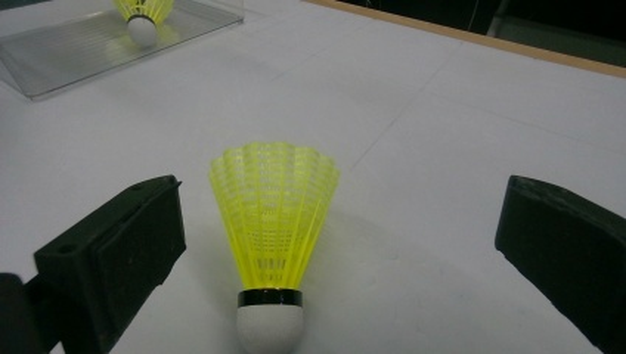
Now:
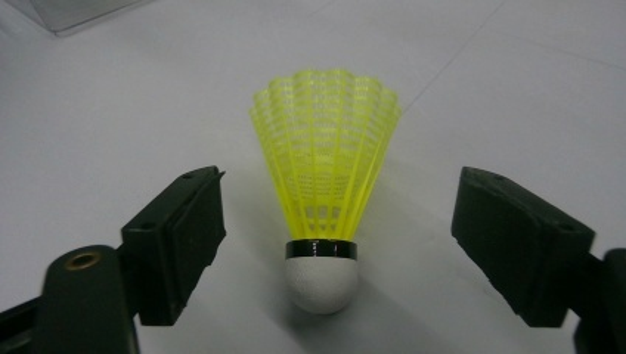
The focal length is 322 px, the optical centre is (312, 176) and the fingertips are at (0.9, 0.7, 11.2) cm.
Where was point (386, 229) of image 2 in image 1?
[333, 276]
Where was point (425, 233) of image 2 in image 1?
[368, 279]
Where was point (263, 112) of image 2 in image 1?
[219, 177]
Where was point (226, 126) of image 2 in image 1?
[191, 183]
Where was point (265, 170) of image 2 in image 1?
[221, 226]
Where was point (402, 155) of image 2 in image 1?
[349, 208]
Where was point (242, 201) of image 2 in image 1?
[203, 253]
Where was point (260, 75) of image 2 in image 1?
[226, 135]
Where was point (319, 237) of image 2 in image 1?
[267, 286]
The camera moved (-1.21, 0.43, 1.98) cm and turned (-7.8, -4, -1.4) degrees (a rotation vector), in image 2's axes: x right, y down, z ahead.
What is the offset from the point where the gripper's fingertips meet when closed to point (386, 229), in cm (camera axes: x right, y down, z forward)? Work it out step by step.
Same point in image 1: (333, 276)
Lens distortion: small
With the camera's turn undone = (333, 276) rotated by (7.8, 4, 1.4) degrees = (353, 231)
Shift in x = 353 - 386 = -33 px
Pixels from centre = 353 - 312 = 41 px
Depth = (focal length × move right - pixels from centre × move ahead) / shift = (322 × (-1.21) - 41 × 1.98) / (-33) = (-389.62 - 81.18) / (-33) = -470.8 / (-33) = 14.3 cm
Right of the camera = (x - centre x) × depth / focal length = (386 - 312) × 14.3 / 322 = 3.3 cm
Down from the camera = (y - centre y) × depth / focal length = (229 - 176) × 14.3 / 322 = 2.4 cm
Offset = (right, down, depth) - fingertips = (3.3, 2.4, 14.3) - (0.9, 0.7, 11.2) = (2.4, 1.7, 3.1) cm
Between the fingers? no
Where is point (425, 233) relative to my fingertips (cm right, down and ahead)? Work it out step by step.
Same point in image 1: (368, 279)
Lens distortion: small
With the camera's turn undone = (368, 279) rotated by (7.8, 4, 1.4) degrees = (387, 235)
Shift in x = 387 - 425 = -38 px
Pixels from centre = 387 - 312 = 75 px
Depth = (focal length × move right - pixels from centre × move ahead) / shift = (322 × (-1.21) - 75 × 1.98) / (-38) = (-389.62 - 148.5) / (-38) = -538.12 / (-38) = 14.2 cm
Right of the camera = (x - centre x) × depth / focal length = (425 - 312) × 14.2 / 322 = 5.0 cm
Down from the camera = (y - centre y) × depth / focal length = (233 - 176) × 14.2 / 322 = 2.5 cm
Offset = (right, down, depth) - fingertips = (5.0, 2.5, 14.2) - (0.9, 0.7, 11.2) = (4.1, 1.8, 3.0) cm
Between the fingers? no
